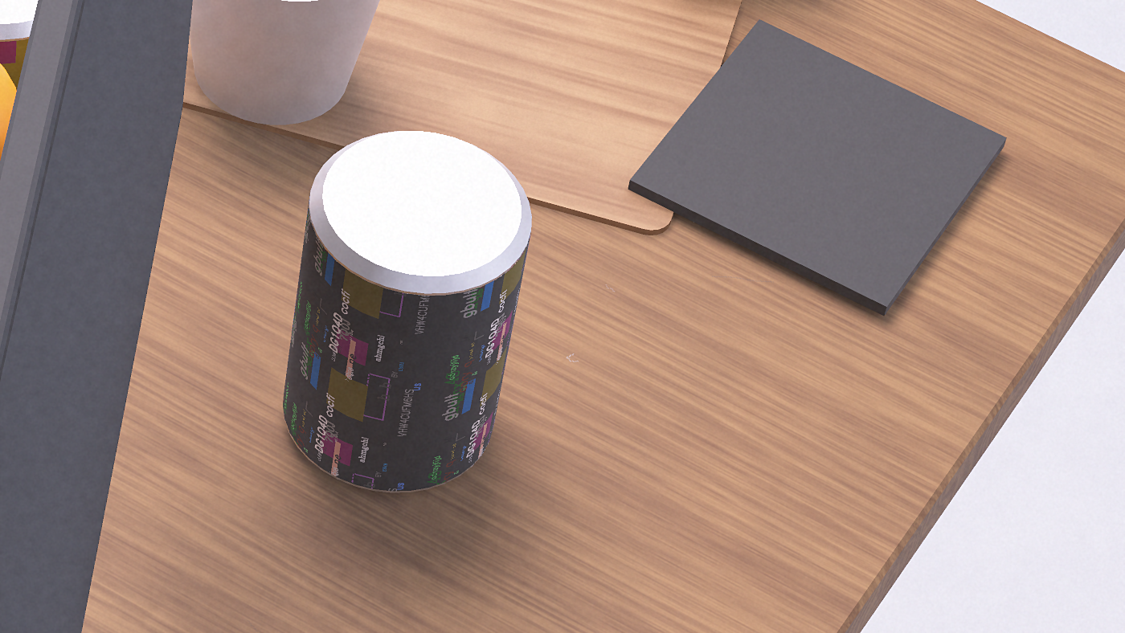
The depth at the tile at (819,166) is 1.47 metres.
In this image, the depth of the can at (404,309) is roughly 1.27 metres.
The distance between the lens and the spot at pixel (727,171) is 1.46 metres.
The distance between the lens and the spot at pixel (915,111) is 1.50 metres.
In camera coordinates, the spot at pixel (666,353) has a depth of 1.41 metres.
The spot at pixel (267,577) is at a depth of 1.32 metres.
